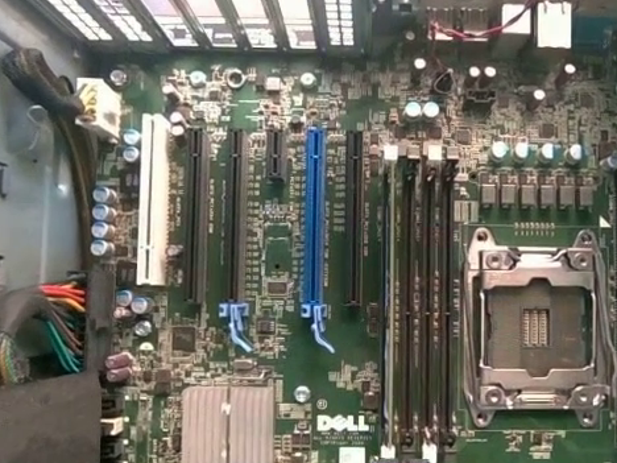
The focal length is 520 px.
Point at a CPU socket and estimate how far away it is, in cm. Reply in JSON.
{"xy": [535, 329], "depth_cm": 27.3}
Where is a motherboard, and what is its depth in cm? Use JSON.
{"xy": [413, 255], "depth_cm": 27.3}
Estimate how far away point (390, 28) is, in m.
0.275
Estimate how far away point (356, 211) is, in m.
0.269
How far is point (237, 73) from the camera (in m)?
0.276
